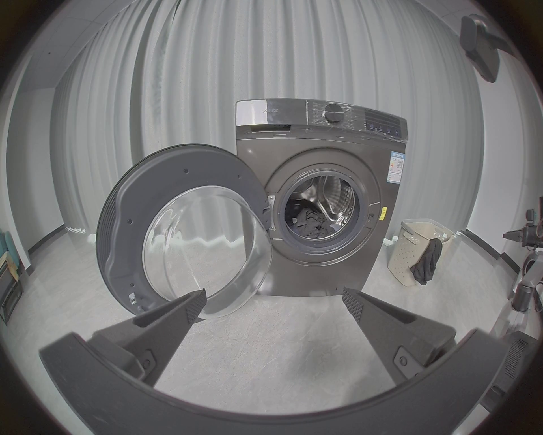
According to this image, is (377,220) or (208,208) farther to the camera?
(377,220)

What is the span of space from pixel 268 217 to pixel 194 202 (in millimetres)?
253

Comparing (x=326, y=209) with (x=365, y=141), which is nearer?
(x=365, y=141)

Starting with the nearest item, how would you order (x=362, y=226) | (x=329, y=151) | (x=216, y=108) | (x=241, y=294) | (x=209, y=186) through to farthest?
(x=209, y=186) → (x=241, y=294) → (x=329, y=151) → (x=362, y=226) → (x=216, y=108)

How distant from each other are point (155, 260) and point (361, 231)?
651 millimetres

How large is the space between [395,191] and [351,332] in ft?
2.04

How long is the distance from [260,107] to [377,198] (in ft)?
1.66

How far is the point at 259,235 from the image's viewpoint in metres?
0.36

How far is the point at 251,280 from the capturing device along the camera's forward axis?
14.59 inches

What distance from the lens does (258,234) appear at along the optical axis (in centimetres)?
36.5

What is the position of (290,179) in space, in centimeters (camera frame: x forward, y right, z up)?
(46.9, 6.1, 12.2)

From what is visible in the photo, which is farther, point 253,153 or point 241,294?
point 253,153

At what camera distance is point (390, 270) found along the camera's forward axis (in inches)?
31.04

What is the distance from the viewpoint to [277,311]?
2.054ft

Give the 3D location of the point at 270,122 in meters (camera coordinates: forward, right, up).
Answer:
(0.381, -0.003, 0.275)

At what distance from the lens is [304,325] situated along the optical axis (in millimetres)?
554

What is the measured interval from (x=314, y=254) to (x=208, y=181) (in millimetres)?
479

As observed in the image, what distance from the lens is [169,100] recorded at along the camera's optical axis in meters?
0.72

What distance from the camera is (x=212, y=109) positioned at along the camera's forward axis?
0.79 meters

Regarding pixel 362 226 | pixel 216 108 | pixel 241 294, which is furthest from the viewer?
pixel 216 108

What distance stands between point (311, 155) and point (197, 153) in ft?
1.09

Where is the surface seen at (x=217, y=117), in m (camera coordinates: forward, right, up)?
(0.813, -0.352, 0.647)

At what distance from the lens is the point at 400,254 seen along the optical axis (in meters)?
0.70
